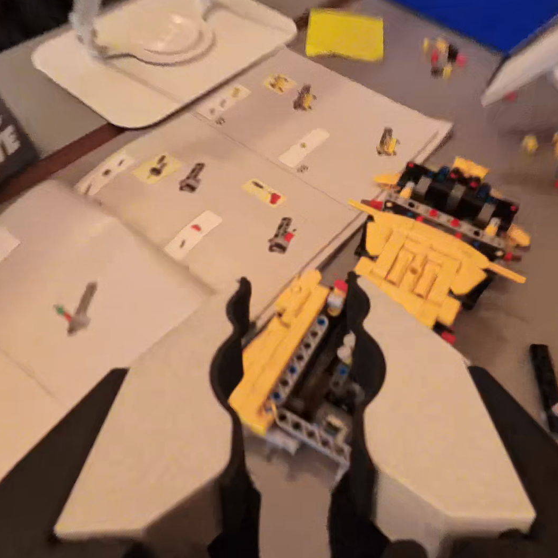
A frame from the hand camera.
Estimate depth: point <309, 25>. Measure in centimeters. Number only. 47.5
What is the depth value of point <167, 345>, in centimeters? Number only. 10.1
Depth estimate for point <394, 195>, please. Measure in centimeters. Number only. 30.5
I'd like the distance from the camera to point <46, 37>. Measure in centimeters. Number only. 47.0
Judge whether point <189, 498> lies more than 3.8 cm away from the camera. Yes
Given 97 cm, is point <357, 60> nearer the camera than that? Yes
